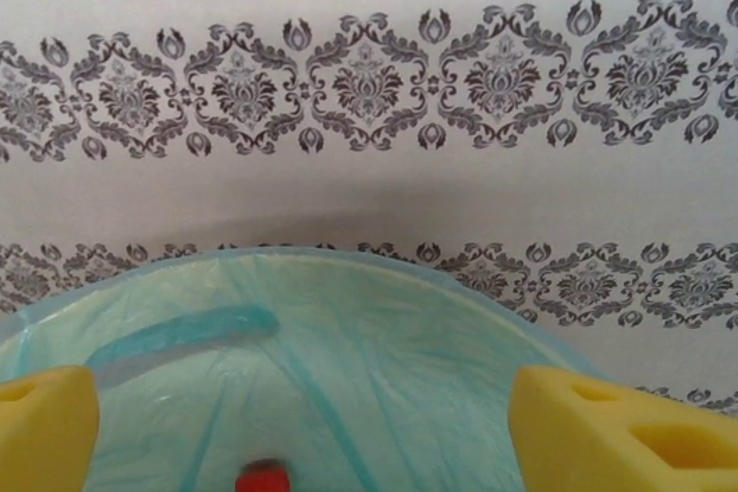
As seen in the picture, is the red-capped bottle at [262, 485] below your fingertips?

Yes.

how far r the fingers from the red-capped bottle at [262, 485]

Estimated at 0.24 m.

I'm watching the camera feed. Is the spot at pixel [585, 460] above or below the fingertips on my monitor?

The spot at pixel [585, 460] appears below the fingertips in the 2D image.

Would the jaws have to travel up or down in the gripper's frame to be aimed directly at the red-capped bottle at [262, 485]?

You'd move down.

